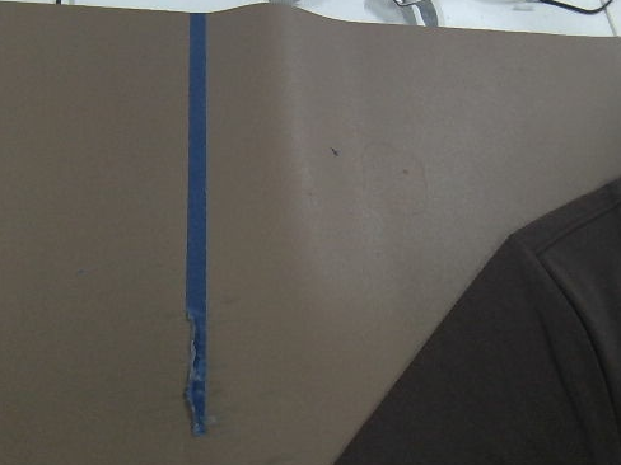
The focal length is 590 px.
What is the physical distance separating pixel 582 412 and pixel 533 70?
227mm

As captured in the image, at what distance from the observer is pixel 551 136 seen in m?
0.377

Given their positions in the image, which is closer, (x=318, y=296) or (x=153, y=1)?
(x=318, y=296)

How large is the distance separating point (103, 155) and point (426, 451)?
0.227 metres

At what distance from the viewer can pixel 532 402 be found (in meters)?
0.297

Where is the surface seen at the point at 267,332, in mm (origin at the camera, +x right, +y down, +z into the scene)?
(-21, 50, 294)

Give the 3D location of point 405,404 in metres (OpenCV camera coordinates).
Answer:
(0.046, 0.084, 0.287)

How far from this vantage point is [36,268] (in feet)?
0.956

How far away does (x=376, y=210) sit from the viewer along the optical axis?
33.4cm

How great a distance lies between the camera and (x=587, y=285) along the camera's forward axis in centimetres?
33.2

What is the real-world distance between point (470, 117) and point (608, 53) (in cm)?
13.1

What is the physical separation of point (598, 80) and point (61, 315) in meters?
0.369

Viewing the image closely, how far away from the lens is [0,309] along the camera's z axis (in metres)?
0.280

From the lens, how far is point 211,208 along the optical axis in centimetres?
31.9

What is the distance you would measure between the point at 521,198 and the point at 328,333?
0.482 ft

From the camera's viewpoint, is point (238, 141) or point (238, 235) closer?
point (238, 235)

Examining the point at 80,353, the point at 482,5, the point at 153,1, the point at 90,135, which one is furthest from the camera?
the point at 482,5

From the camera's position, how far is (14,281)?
28.7 cm

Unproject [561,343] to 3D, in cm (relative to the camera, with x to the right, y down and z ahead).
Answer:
(13.5, 6.0, 31.4)

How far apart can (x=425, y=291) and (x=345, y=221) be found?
58 mm

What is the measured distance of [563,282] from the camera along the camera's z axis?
1.083ft

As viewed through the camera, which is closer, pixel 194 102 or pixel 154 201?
pixel 154 201

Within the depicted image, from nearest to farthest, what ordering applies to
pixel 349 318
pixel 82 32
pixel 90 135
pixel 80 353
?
pixel 80 353 → pixel 349 318 → pixel 90 135 → pixel 82 32
